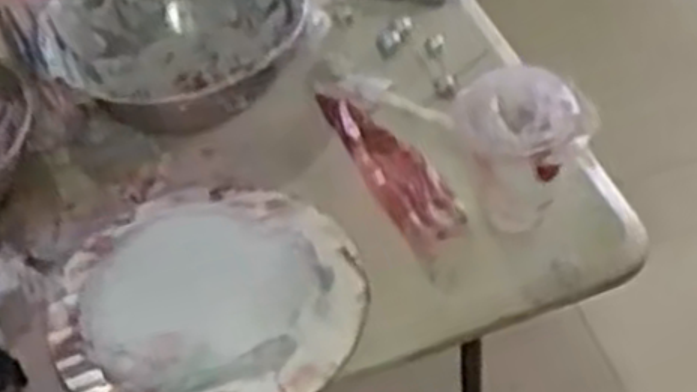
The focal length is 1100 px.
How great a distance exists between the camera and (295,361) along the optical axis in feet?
2.726

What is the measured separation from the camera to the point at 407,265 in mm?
896

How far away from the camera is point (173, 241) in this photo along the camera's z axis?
92.6cm

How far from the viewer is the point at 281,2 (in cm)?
106.2

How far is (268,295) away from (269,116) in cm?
21.1

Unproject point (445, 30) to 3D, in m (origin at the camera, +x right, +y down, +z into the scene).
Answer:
(0.097, -0.165, 1.094)

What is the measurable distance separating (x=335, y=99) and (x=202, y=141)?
129 mm

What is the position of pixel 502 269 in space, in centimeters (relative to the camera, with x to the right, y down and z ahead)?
(12.6, 6.0, 89.4)

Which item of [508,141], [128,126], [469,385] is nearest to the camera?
[508,141]

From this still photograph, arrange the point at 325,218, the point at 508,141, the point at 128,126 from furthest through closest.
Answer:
1. the point at 128,126
2. the point at 325,218
3. the point at 508,141

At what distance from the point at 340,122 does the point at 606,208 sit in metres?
0.251

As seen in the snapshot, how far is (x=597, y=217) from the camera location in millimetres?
921

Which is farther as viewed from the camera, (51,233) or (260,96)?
(260,96)

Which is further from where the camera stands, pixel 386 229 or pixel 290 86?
pixel 290 86

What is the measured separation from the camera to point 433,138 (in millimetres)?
1009

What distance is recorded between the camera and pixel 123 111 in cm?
102.4

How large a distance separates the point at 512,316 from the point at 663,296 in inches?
42.84

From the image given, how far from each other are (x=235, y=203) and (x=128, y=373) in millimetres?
185

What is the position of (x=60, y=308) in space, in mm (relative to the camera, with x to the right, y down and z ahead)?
(-226, 89, 876)

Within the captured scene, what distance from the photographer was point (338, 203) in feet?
3.075

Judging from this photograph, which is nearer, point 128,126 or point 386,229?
point 386,229

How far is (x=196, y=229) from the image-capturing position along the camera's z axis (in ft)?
3.072

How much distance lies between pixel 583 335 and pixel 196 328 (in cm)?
67.1
